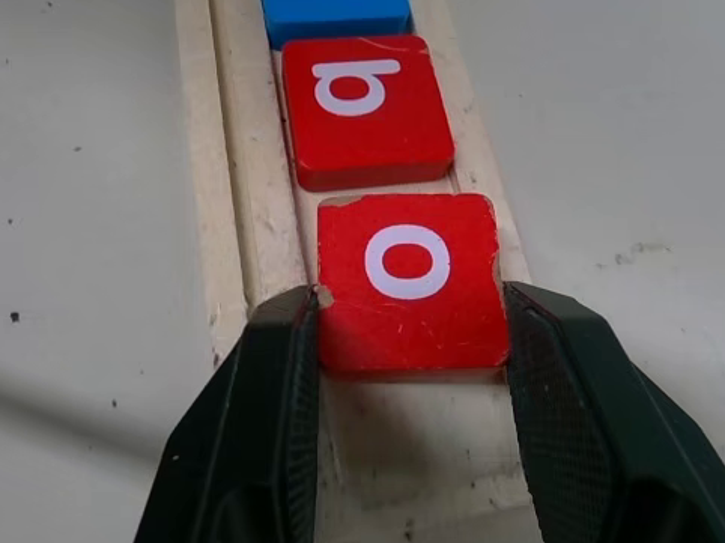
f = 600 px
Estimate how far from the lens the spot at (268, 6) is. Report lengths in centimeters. The camera is 11.8 cm from the spot at (268, 6).
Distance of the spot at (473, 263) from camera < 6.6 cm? no
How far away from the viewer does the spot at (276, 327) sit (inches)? 3.2 in, roughly.
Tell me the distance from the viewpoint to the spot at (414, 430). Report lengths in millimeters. The spot at (414, 430) sits about 101 mm away.
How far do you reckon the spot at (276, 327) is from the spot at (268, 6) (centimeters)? The distance is about 7.3 cm.
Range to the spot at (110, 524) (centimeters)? 9.2 cm.
